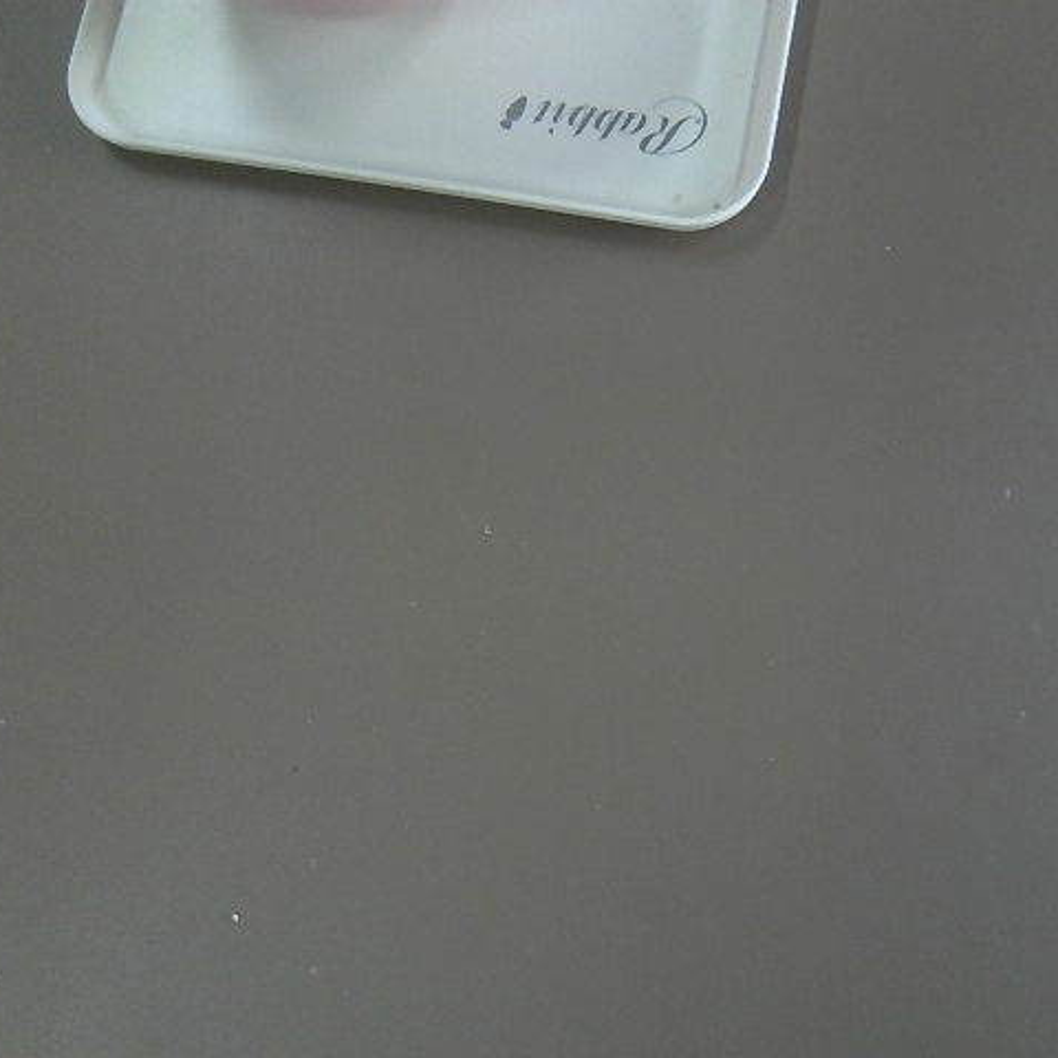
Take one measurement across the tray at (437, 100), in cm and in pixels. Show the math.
Real size ≈ 30.1 cm
Edges: (76, 115), (779, 115)
Apparent size = 779 - 76 = 703 px
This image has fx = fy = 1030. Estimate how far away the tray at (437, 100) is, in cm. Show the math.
Depth = focal length · real size / apparent size = 1030 · 30.1 / 703 = 44.1 cm
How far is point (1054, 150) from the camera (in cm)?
42.8
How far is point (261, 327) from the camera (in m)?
0.433
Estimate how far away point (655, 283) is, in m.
0.427
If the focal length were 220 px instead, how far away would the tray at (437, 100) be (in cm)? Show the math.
Depth = focal length · real size / apparent size = 220 · 30.1 / 703 = 9.4 cm
